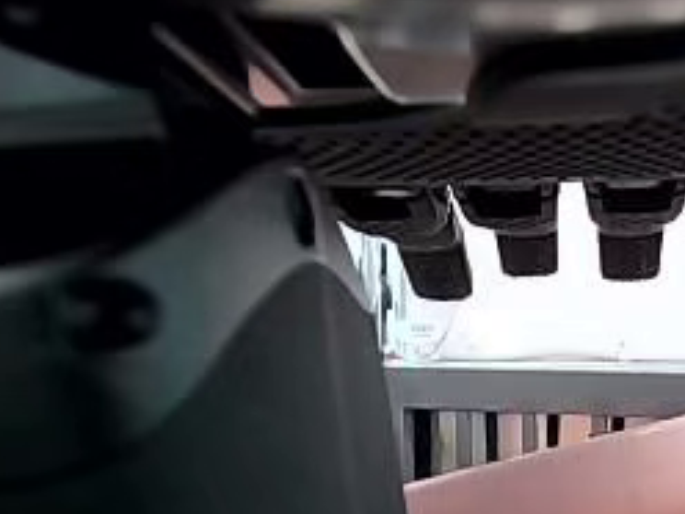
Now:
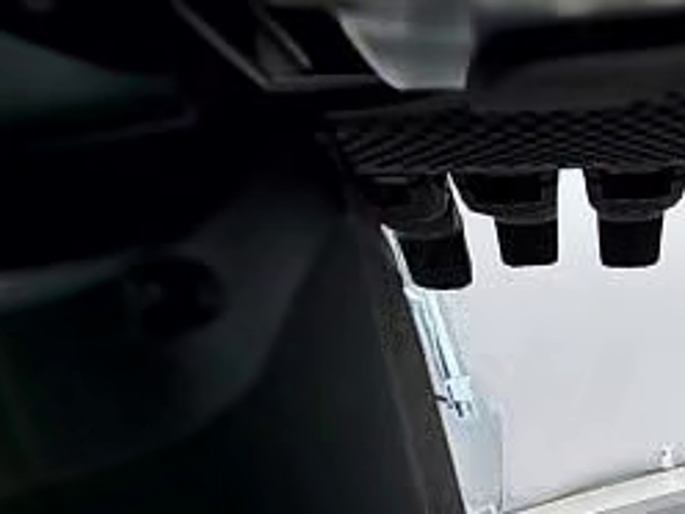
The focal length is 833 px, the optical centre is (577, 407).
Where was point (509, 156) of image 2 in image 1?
on the gripper
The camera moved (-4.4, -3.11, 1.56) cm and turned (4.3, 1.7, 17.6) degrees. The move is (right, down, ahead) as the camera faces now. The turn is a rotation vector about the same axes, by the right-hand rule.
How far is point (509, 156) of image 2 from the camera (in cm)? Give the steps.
Match in image 1: it moves with the camera, so can't triangulate
Depth by eye ≈ 8.0 cm
